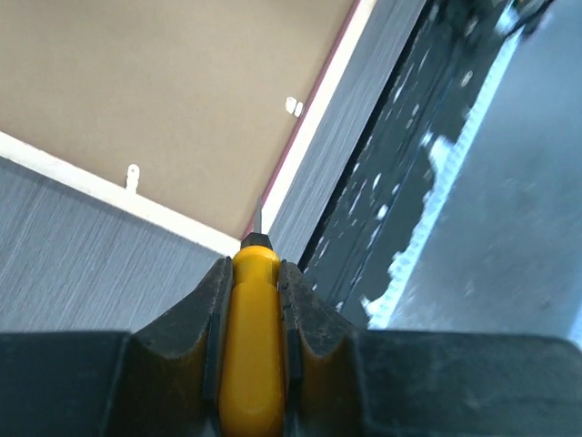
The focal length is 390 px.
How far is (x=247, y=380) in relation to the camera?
8.4 cm

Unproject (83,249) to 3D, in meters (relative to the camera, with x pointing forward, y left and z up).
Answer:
(0.296, 0.163, -0.025)

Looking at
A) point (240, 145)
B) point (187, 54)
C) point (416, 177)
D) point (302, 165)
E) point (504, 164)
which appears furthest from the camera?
point (504, 164)

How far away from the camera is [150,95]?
29.7cm

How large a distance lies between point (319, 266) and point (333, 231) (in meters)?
0.037

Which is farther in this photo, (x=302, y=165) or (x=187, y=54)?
(x=302, y=165)

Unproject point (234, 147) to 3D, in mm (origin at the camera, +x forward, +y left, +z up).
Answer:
(333, 49, 60)

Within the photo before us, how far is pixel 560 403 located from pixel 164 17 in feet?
1.091

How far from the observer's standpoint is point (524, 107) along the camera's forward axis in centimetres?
50.0

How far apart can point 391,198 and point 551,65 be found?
0.287m

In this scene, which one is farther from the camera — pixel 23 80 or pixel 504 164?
pixel 504 164

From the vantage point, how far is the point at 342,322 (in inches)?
3.43

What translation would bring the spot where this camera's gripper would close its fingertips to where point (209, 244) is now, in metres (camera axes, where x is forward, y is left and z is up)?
(0.177, 0.054, -0.003)

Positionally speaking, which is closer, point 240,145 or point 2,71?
point 2,71

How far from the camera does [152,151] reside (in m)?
0.303

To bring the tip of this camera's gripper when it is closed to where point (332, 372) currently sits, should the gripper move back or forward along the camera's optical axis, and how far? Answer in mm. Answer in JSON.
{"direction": "back", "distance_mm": 102}

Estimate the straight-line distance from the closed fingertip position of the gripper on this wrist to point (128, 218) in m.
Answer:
0.199

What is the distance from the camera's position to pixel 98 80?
0.279 metres

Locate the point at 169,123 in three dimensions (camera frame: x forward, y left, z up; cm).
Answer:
(30.6, 9.7, 7.6)

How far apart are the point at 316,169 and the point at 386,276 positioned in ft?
0.476

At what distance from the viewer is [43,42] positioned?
26.0 centimetres

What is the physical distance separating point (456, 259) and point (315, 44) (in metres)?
0.298

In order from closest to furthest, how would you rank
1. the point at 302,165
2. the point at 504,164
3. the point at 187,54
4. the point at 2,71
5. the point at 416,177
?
the point at 2,71 → the point at 187,54 → the point at 302,165 → the point at 416,177 → the point at 504,164

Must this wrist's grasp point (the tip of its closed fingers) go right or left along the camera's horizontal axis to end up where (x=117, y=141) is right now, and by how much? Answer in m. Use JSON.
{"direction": "left", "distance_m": 0.118}

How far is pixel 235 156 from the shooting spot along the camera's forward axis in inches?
13.16

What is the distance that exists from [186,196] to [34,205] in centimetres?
11.4

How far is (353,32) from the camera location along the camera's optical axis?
1.186 ft
